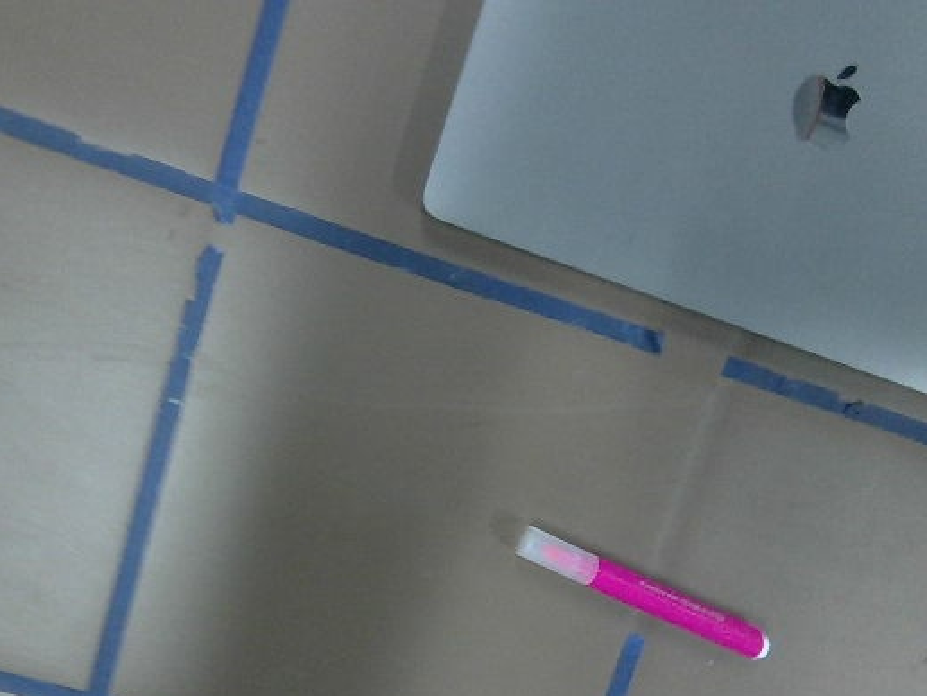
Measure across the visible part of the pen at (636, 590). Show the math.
True size ≈ 14.8 cm
Endpoints: (519, 538), (768, 649)
Apparent size = √((768 - 519)² + (649 - 538)²) = 273 px
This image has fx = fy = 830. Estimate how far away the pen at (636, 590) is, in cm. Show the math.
Distance from the camera = focal length · true size / apparent size = 830 · 14.8 / 273 = 45.0 cm
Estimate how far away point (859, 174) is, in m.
0.415
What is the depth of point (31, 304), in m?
0.399
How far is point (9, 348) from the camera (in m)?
0.402
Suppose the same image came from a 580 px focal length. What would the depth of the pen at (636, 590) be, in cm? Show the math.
Distance from the camera = focal length · true size / apparent size = 580 · 14.8 / 273 = 31.4 cm
